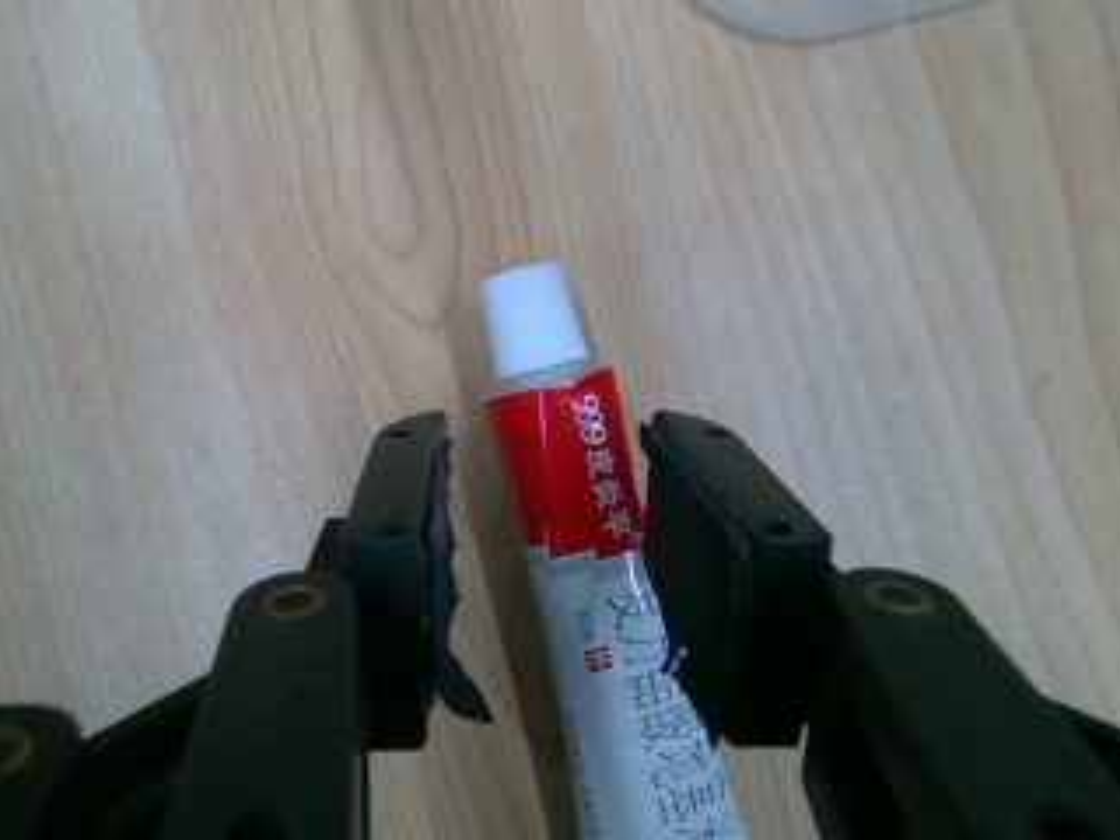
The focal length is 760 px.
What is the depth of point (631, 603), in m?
0.105
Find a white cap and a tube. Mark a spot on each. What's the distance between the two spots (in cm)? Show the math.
White cap: at (533, 334), depth ≈ 11.7 cm
Tube: at (652, 792), depth ≈ 11.1 cm
Offset in the image plane ≈ 7.0 cm
Depth offset = 11.7 − 11.1 = 0.6 cm
Straight-line distance = √(offset in the image plane² + depth offset²) = √(7.0² + 0.6²) = 7.0 cm
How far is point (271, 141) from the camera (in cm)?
13.1
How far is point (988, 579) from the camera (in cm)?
13.6
